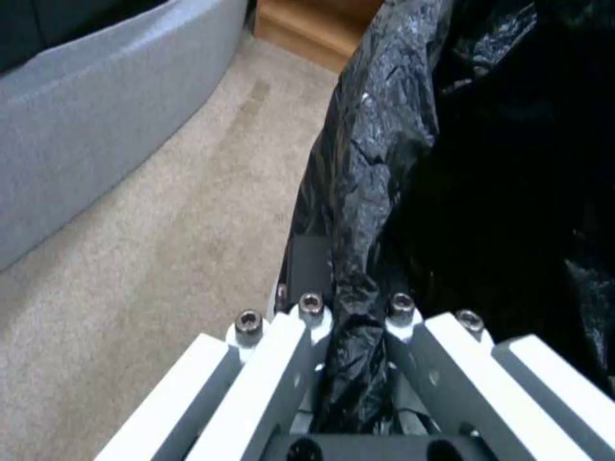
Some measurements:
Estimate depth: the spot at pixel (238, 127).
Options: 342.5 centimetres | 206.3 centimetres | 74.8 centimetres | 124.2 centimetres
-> 74.8 centimetres
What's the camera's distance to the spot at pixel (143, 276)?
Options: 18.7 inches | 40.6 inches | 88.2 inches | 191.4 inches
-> 18.7 inches
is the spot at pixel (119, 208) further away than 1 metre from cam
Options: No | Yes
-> No
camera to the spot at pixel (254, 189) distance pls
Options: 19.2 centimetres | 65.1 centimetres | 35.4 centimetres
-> 65.1 centimetres
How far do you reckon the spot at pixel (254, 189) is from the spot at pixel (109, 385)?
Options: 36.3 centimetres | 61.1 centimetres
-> 36.3 centimetres
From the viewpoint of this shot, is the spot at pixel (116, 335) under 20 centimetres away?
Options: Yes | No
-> No
